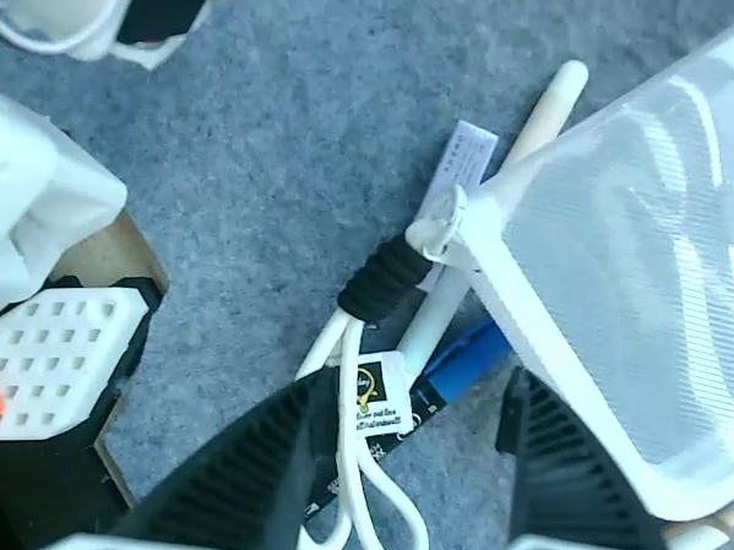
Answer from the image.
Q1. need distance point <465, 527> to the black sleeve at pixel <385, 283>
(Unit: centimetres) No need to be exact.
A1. Approximately 10 cm.

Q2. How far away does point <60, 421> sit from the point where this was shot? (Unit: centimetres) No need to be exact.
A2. I'd estimate 19 cm.

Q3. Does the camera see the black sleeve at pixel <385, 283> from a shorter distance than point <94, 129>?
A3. yep

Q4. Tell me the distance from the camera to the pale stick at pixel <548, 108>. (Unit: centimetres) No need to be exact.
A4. The camera is 20 cm from the pale stick at pixel <548, 108>.

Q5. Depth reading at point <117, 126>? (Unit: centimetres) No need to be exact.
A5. Close to 21 cm.

